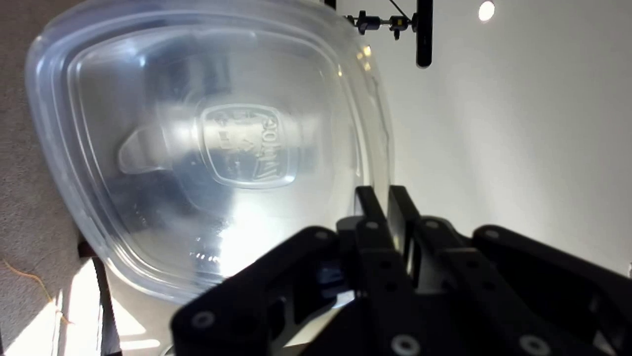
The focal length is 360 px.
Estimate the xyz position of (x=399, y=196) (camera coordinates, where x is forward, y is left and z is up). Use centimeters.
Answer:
(15.5, -3.5, -0.7)

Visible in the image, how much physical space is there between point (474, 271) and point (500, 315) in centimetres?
1.9

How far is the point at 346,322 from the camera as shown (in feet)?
0.283

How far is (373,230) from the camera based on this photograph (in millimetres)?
124

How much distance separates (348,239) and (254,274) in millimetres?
39

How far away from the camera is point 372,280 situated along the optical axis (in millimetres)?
91

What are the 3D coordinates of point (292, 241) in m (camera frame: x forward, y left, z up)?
(0.115, 0.008, -0.020)

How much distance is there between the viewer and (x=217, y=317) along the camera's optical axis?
8.5cm

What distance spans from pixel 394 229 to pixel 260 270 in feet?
0.232

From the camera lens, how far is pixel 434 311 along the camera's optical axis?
89 mm

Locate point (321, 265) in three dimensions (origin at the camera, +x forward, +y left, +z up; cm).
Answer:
(11.7, -0.1, -2.8)

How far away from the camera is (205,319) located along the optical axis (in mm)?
85

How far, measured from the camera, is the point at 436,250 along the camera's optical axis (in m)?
0.109

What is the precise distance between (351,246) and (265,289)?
0.038 meters

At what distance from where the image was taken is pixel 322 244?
11.5 cm

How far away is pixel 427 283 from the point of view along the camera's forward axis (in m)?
0.118

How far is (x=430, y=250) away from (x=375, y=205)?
3.6 cm
